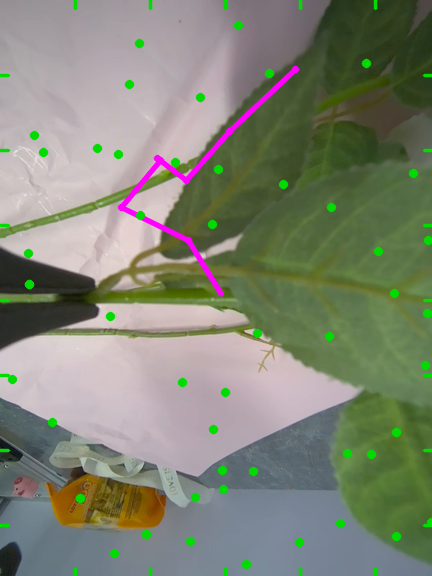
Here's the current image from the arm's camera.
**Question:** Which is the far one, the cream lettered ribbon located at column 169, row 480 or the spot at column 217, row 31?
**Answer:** cream lettered ribbon located at column 169, row 480

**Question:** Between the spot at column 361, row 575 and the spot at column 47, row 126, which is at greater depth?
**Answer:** spot at column 361, row 575

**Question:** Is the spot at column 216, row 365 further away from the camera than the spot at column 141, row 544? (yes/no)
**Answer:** No

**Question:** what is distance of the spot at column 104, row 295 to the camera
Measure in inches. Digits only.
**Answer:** 3

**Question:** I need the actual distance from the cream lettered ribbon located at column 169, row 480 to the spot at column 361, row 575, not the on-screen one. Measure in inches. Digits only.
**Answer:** 11

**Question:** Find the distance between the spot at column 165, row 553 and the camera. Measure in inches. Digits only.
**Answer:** 16

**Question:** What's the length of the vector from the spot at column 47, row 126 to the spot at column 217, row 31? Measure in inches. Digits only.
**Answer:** 4

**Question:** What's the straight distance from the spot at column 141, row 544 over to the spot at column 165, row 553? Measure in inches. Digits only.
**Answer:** 2

